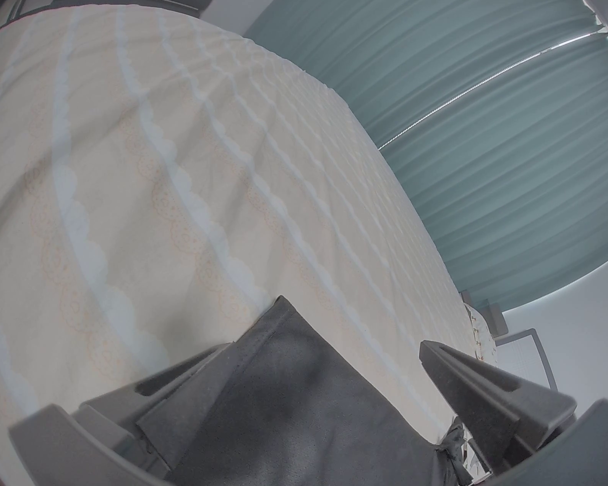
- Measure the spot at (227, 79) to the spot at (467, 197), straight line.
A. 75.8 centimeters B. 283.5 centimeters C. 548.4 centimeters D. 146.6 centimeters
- D
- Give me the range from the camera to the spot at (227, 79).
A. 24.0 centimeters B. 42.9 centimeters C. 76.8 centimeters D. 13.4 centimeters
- A
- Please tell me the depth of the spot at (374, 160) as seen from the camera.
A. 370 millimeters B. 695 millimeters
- B
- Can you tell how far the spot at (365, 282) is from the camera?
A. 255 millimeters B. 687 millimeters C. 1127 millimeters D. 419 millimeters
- A
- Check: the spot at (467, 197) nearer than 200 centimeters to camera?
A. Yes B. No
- A
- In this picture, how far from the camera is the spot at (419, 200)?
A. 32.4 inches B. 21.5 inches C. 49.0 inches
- C
